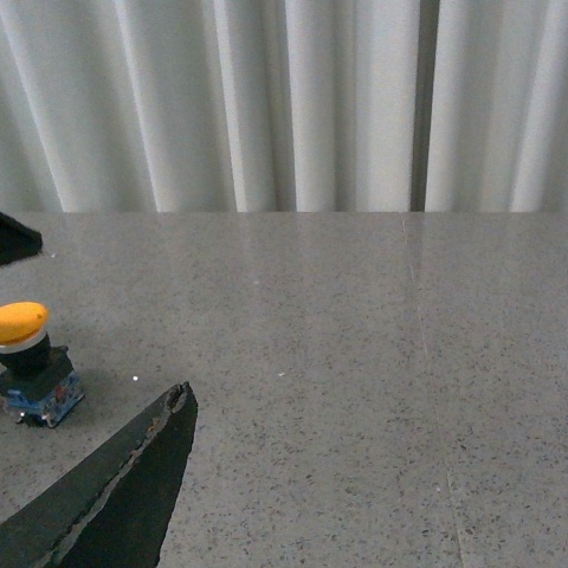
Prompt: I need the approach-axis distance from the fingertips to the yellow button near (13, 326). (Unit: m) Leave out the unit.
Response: 0.153

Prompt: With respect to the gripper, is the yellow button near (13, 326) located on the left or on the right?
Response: left

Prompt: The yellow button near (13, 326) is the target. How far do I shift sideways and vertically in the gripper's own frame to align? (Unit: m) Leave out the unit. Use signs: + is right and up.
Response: [-0.198, -0.088]

